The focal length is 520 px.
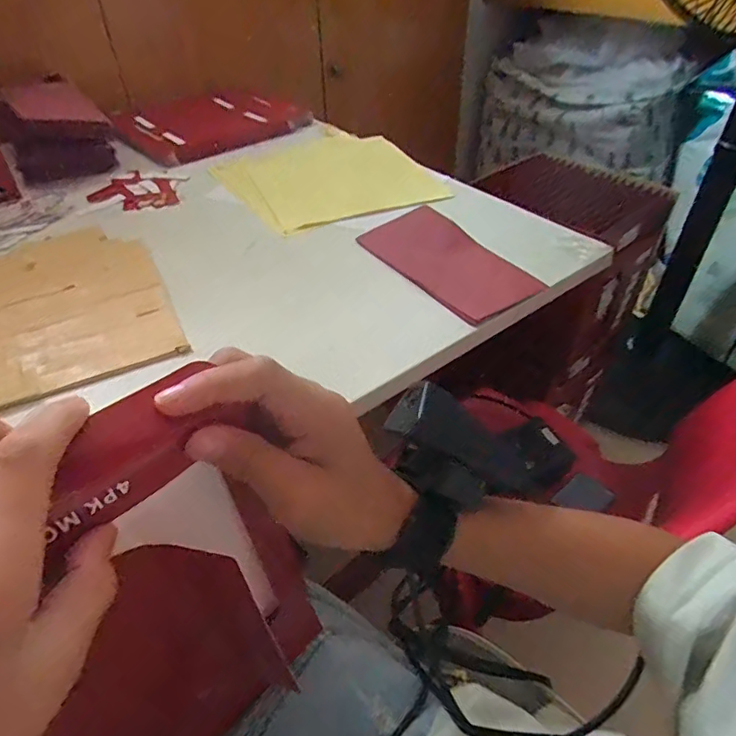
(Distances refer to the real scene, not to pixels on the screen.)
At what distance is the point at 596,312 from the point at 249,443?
0.775m

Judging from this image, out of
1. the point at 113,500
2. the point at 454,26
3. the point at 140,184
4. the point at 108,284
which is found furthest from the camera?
the point at 454,26

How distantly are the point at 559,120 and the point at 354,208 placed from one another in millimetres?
721

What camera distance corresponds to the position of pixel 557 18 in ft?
4.070

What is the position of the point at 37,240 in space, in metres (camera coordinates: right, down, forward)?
(-0.348, -0.134, 0.549)

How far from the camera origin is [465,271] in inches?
19.90

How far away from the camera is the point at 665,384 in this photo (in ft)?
3.824

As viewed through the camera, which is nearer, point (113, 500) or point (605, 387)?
point (113, 500)

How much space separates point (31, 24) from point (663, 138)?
4.048 ft

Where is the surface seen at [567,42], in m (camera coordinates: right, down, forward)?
(0.480, -0.785, 1.256)

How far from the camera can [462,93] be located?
1.421 metres

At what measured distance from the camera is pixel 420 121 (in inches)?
61.66

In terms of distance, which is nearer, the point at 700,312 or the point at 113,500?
the point at 113,500

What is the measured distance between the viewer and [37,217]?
58.2 centimetres

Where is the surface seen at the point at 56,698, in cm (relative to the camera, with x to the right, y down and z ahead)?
(-8.6, 9.1, 14.4)

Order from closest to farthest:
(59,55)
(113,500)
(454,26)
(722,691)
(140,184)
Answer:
(113,500)
(722,691)
(140,184)
(59,55)
(454,26)

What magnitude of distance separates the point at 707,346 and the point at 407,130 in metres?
1.047

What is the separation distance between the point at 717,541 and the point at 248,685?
29.6 centimetres

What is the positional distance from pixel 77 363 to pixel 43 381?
26mm

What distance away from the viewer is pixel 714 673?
24.5 centimetres

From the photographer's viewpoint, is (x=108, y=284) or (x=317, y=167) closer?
(x=108, y=284)

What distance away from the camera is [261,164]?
0.863 m

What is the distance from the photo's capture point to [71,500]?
0.593ft
